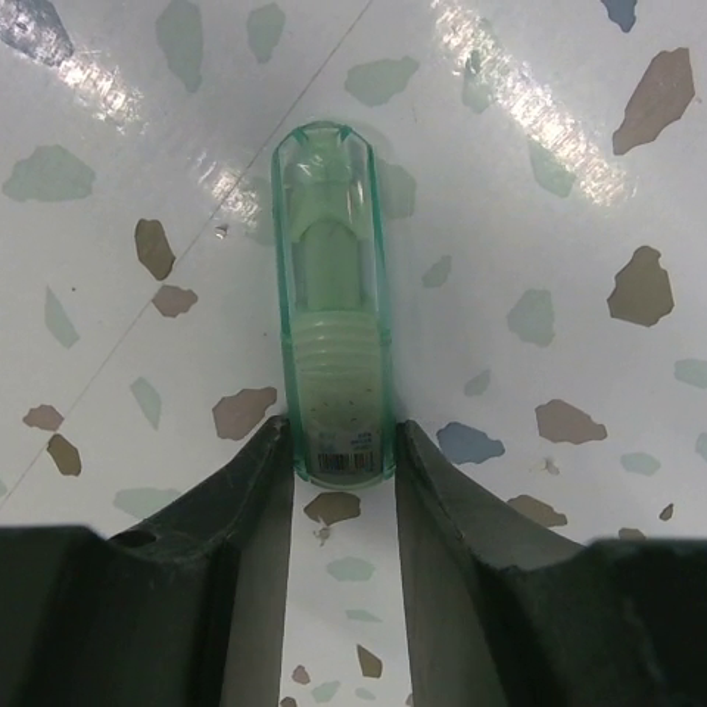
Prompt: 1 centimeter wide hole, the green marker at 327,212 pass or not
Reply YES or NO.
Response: NO

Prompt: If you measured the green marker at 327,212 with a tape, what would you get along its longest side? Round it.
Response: ~9 centimeters

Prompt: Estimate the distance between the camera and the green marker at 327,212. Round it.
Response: ~12 centimeters

